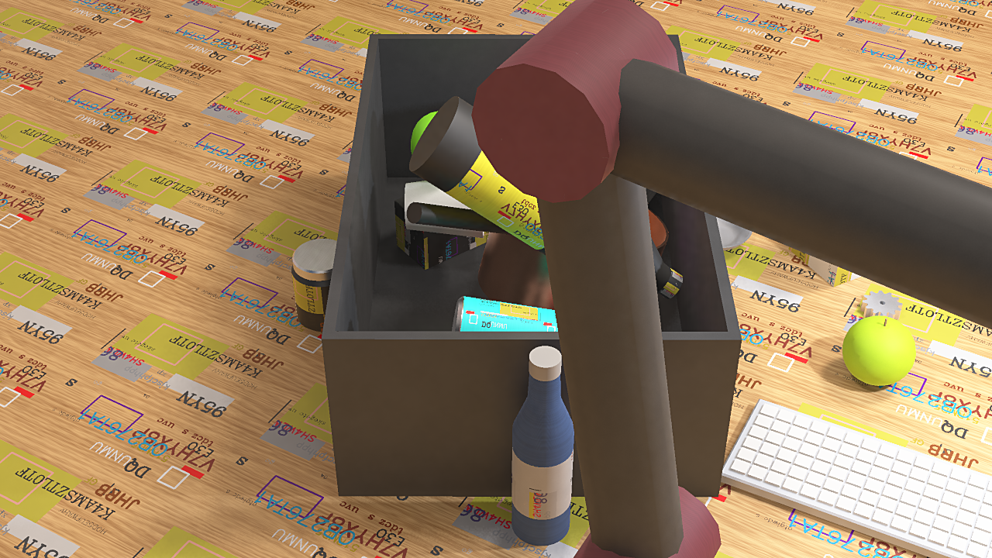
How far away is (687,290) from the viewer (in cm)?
158.0

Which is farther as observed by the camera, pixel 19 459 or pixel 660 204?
pixel 660 204

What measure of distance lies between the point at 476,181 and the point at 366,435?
0.921 feet

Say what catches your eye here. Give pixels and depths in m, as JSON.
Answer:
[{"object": "bottle", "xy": [542, 455], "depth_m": 1.288}]

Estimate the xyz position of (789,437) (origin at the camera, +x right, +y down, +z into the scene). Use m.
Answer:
(0.318, 0.172, 1.466)

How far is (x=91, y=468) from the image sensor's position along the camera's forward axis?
145.5cm

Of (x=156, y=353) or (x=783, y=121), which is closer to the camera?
(x=783, y=121)

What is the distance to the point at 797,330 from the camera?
5.349 ft

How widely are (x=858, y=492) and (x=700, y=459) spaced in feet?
0.564

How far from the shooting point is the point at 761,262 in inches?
68.29

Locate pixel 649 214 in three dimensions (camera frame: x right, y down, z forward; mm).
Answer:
(183, -77, 1603)

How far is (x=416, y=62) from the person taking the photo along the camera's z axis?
1.766 metres

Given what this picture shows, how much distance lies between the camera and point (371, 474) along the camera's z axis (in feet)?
4.601

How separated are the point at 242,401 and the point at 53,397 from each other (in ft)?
0.712

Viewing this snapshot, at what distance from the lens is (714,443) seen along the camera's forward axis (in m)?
1.372

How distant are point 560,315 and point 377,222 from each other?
79.9 cm

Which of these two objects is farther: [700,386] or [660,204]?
[660,204]

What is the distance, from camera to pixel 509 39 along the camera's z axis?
1.745 metres
